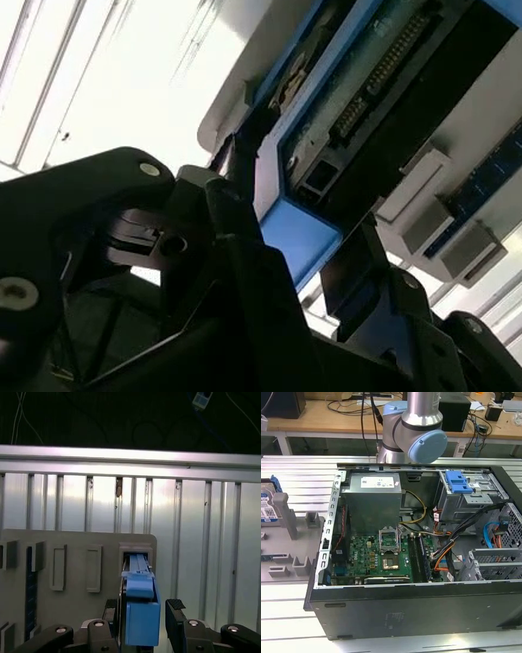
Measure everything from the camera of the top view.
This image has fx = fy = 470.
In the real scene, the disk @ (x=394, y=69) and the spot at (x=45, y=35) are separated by 8 inches, point to point.
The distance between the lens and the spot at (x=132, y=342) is 53 inches.
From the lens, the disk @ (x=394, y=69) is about 5 inches away.
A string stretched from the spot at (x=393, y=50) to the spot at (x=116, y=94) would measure 8 inches.
